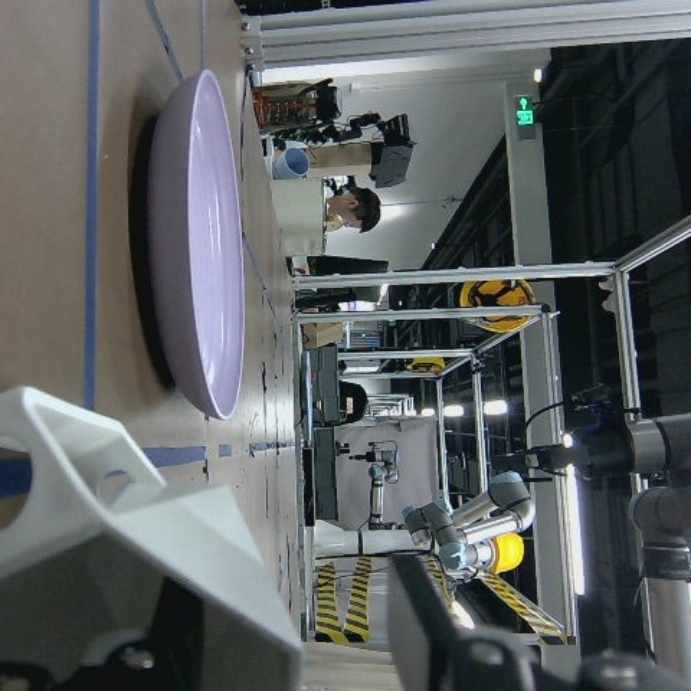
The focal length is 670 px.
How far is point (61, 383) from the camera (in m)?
0.21
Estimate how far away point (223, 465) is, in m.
0.56
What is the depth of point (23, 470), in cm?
18.1
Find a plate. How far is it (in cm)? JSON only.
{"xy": [187, 298], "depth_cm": 29.8}
